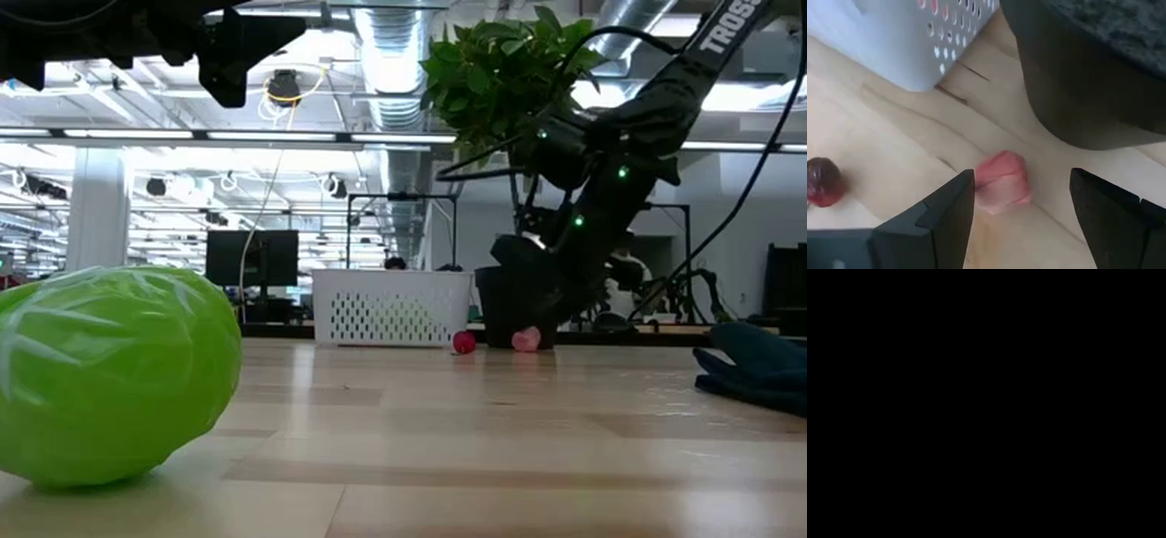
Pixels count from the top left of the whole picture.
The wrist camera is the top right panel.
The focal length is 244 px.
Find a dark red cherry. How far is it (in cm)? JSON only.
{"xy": [819, 181], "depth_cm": 11.5}
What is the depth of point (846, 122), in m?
0.146
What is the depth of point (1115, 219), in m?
0.071
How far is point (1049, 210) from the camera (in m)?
0.129
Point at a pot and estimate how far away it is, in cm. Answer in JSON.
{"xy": [1119, 83], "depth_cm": 5.4}
